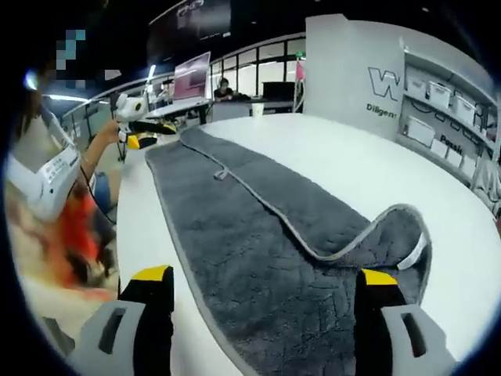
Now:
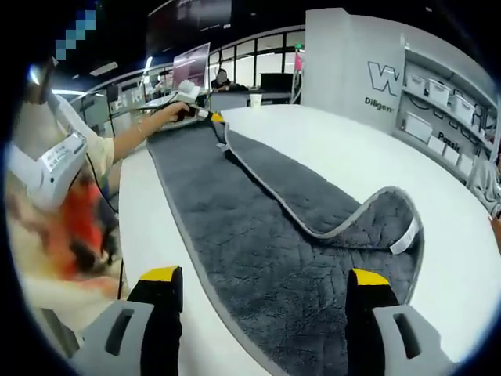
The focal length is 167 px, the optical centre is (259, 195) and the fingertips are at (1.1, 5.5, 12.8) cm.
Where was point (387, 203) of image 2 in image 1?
[395, 221]
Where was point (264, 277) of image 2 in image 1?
[262, 301]
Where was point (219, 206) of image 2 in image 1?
[217, 224]
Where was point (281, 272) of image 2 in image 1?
[280, 294]
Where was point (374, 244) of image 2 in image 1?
[380, 262]
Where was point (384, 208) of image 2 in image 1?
[392, 226]
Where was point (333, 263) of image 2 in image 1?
[336, 284]
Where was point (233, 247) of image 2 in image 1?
[230, 269]
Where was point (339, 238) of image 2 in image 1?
[343, 260]
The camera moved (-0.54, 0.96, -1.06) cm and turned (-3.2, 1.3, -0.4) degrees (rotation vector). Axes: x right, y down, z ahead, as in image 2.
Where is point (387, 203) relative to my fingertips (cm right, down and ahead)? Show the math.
Same point in image 1: (395, 221)
Lens distortion: too large to triangulate
Depth by eye ≈ 14.0 cm
Right of the camera ≈ 13.8 cm
Down from the camera ≈ 0.9 cm
Offset = (right, down, depth) - fingertips = (13.8, 0.9, 14.0) - (1.1, 5.5, 12.8) = (12.7, -4.6, 1.2) cm
If I closed now, would that point be between the fingertips? no
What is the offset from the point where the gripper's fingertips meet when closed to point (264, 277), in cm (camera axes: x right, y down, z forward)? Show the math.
Same point in image 1: (262, 301)
Lens distortion: too large to triangulate
Depth by eye ≈ 14.0 cm
Right of the camera ≈ 0.5 cm
Down from the camera ≈ 7.6 cm
Offset = (right, down, depth) - fingertips = (0.5, 7.6, 14.0) - (1.1, 5.5, 12.8) = (-0.6, 2.1, 1.2) cm
If I closed now, would that point be between the fingertips? no
